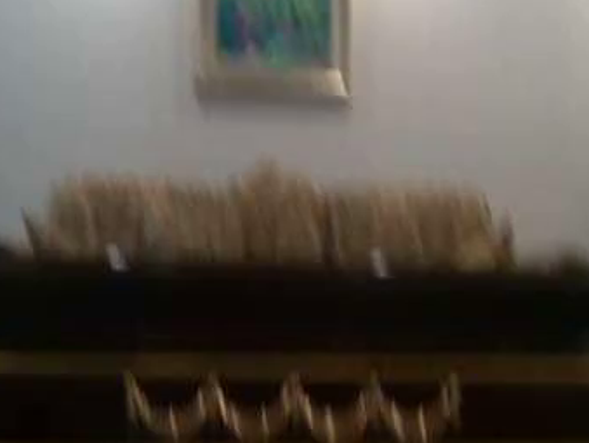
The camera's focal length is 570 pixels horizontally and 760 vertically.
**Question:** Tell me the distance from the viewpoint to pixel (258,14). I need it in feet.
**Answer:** 9.7ft

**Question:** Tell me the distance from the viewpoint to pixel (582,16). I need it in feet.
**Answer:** 10.2ft

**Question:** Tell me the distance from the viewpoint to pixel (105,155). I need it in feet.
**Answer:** 9.2ft

